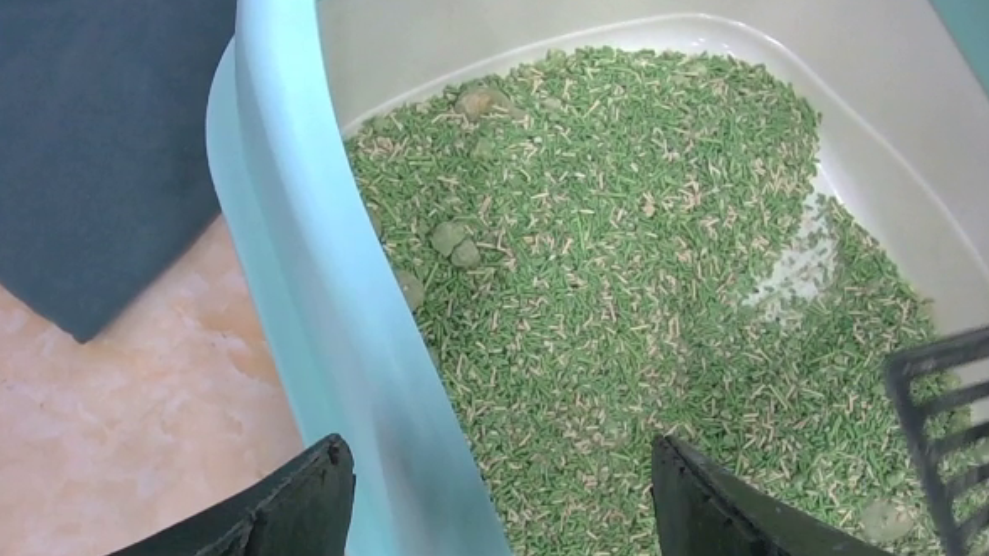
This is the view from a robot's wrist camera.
[INFO] the black slotted scoop near [957, 351] left/right of gripper: right
[INFO] end effector tip to the litter box near [857, 27] distance: 312 mm
[INFO] the black slotted scoop near [957, 351] offset from the fingertips along pointing direction: 38 mm
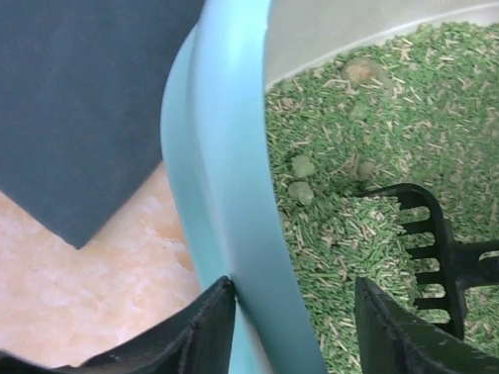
[INFO] the litter box near [246, 45] left/right of gripper: left
[INFO] end effector tip to the dark blue-grey sheet near [69, 74] distance: 197 mm
[INFO] the litter box near [246, 45] offset from the fingertips along pointing direction: 25 mm
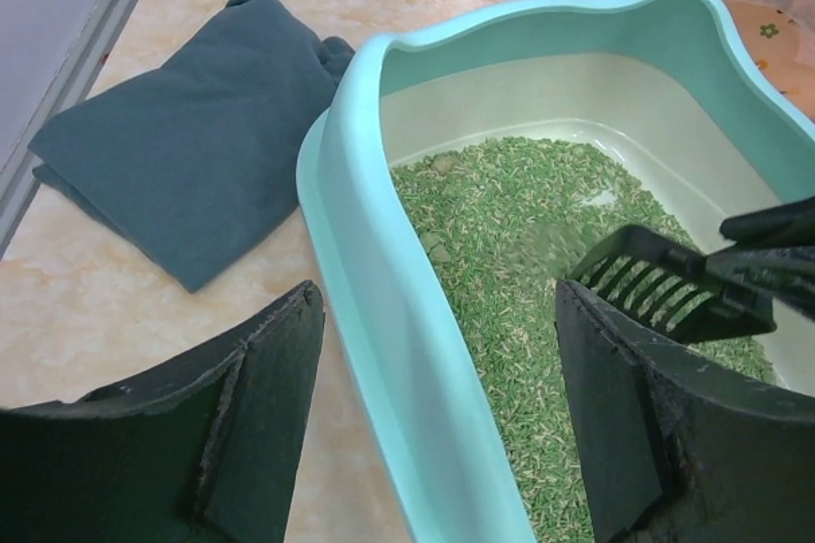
[INFO] the litter box near [643, 74] left/right of gripper: right
[INFO] the litter box near [643, 74] offset from the fingertips along pointing direction: 296 mm
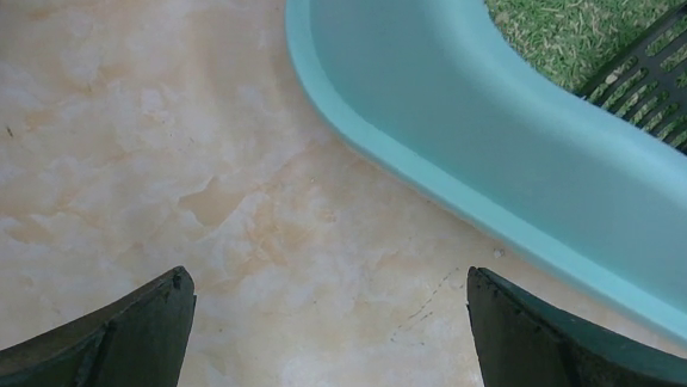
[INFO] the litter box near [402, 59] left/right of gripper: right
[INFO] the litter box near [402, 59] offset from the fingertips along pointing direction: 110 mm
